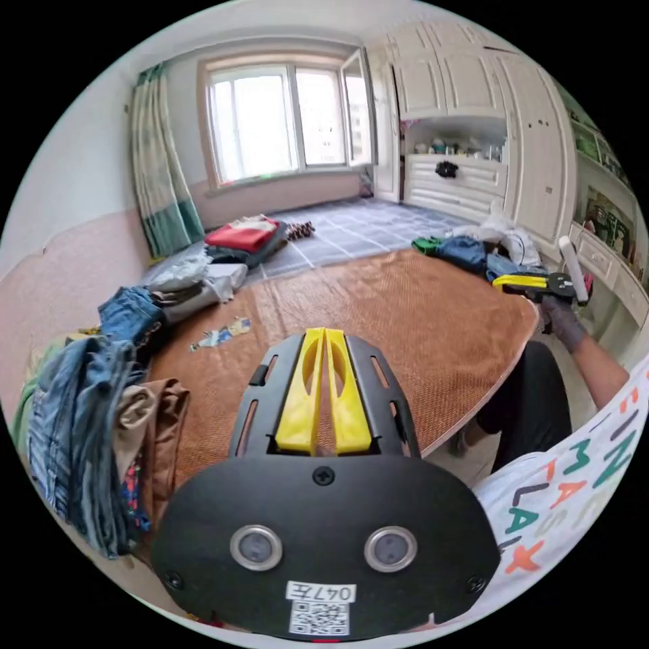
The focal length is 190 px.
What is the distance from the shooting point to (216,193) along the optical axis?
5.343 ft

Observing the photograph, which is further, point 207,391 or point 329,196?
point 329,196

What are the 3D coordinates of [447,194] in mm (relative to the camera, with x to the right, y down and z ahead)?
(1168, -1303, 1337)

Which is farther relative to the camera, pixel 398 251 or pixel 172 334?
pixel 398 251

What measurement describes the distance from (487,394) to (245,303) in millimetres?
772

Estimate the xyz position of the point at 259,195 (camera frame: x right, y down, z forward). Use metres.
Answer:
(-0.792, -1.604, 1.862)

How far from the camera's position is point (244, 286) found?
739 mm

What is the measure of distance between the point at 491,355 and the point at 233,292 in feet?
2.972

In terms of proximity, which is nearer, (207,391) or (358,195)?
(207,391)

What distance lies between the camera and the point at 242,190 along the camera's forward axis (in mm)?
1743

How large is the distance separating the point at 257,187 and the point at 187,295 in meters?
1.997

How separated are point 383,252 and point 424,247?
224 mm

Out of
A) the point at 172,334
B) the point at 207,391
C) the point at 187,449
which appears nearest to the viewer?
the point at 187,449

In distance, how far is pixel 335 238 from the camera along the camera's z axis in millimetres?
1146

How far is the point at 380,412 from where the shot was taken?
0.236 feet

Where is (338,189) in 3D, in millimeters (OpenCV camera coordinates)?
(166, -1910, 2194)

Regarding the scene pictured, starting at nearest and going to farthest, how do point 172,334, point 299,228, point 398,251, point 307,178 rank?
1. point 172,334
2. point 398,251
3. point 299,228
4. point 307,178

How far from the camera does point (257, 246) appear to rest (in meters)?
0.834

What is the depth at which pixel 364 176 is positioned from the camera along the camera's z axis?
2.156 m

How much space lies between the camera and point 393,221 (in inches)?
57.12

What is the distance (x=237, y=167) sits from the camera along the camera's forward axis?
172.7 centimetres

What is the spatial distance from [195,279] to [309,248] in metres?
0.647

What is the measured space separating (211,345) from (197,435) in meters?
0.272
